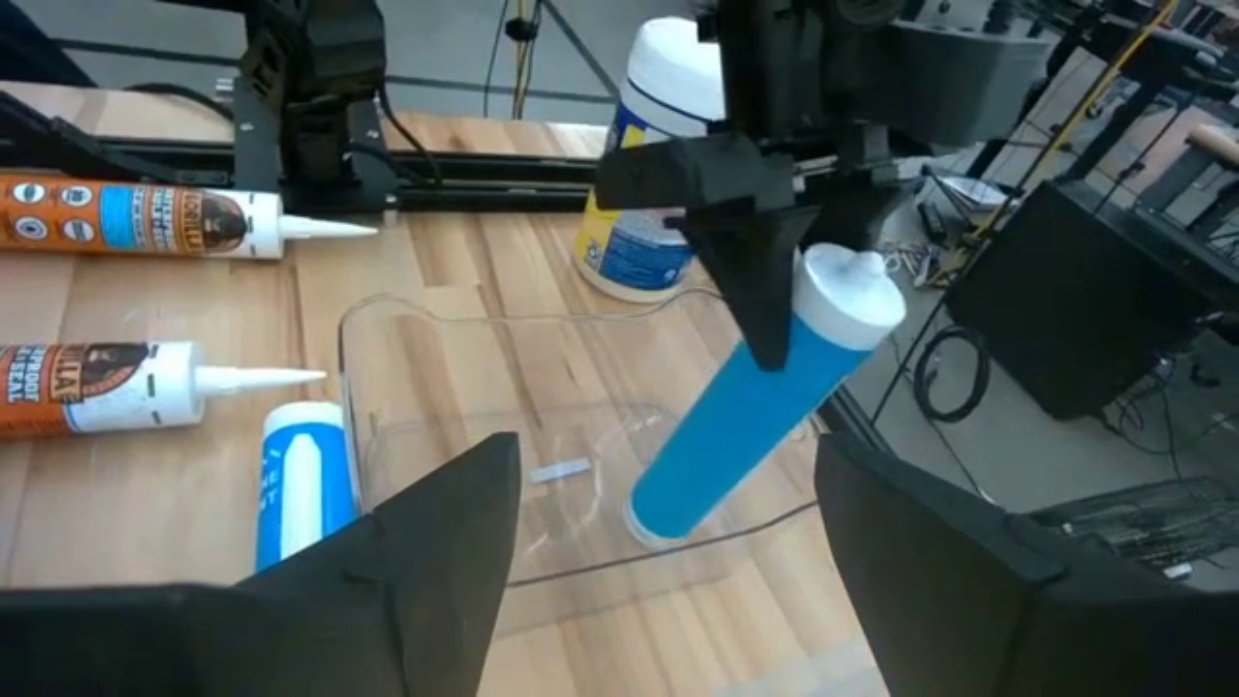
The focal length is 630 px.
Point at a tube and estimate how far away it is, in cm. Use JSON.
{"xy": [80, 215], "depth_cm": 41.1}
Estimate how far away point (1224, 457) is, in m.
2.145
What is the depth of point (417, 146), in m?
0.610
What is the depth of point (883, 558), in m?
0.085
